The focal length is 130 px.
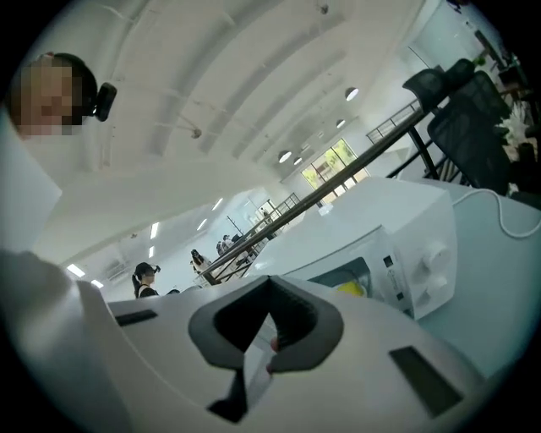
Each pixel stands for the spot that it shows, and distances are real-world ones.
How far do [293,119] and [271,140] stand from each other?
120.7cm

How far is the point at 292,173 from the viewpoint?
246.97 inches

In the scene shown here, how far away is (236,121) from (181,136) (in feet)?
5.290

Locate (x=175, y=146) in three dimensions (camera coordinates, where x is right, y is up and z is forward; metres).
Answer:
(-2.314, 1.640, 2.442)

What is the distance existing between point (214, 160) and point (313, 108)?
4.196 metres

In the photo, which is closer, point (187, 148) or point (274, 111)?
point (187, 148)

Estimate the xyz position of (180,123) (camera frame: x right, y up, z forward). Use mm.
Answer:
(-1793, 1810, 1881)

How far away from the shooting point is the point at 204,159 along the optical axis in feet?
11.488

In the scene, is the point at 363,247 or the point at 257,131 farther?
the point at 257,131

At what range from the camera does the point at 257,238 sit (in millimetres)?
1175

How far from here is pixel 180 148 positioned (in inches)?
102.85

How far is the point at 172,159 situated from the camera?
2682 mm

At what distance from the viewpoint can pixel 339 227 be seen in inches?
8.77

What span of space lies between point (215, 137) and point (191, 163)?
102.2 cm

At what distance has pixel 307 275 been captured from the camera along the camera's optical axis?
20.3cm

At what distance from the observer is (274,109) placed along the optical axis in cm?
346.1

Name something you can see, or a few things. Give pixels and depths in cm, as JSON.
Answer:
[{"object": "corn", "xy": [350, 288], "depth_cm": 25.0}]

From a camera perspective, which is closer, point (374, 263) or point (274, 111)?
point (374, 263)
